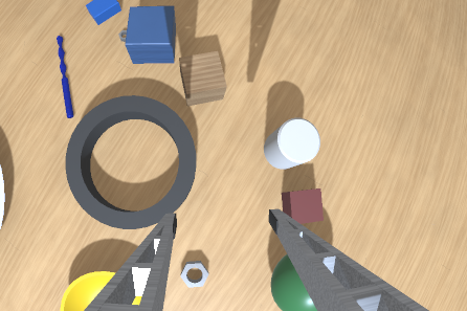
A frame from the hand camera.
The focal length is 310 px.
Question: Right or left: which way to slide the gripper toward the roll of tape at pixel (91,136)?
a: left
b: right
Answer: a

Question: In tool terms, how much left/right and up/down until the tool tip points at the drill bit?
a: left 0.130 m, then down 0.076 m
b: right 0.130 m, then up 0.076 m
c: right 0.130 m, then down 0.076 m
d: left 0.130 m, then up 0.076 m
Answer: d

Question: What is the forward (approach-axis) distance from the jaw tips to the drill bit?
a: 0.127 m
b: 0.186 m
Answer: a

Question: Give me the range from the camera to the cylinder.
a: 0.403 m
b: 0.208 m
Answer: b

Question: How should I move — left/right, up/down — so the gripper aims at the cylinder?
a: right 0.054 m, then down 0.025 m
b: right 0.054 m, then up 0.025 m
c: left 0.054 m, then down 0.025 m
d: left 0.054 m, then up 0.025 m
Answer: b

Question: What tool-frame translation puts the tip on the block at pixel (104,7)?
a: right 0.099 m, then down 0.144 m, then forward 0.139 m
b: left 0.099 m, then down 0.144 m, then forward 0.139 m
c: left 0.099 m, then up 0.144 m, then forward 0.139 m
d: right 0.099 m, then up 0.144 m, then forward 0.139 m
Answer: c

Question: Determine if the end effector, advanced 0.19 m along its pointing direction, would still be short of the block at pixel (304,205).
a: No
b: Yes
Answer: a

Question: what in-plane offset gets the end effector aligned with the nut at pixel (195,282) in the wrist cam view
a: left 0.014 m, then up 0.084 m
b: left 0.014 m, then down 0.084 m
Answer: b

